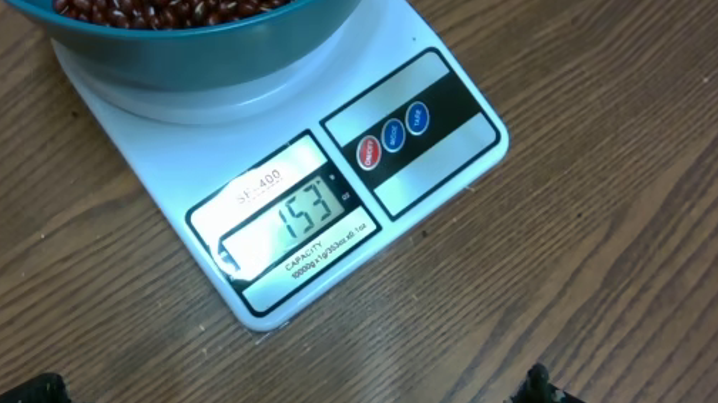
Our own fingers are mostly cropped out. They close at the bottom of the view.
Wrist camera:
In the tool frame, what's the up/down move from the current aim to the scale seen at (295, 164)?
Answer:
Up by 0.4 inches
Can you tell how far the scale is from the camera?
A: 53.4 inches B: 8.1 inches C: 15.2 inches D: 28.5 inches
Answer:
B
How far is the display from where the picture was taken?
A: 4.9 inches B: 8.0 inches C: 3.0 inches
Answer:
B
Does the direction the gripper faces take it within 0.8 inches of the display?
A: Yes B: No
Answer:
A
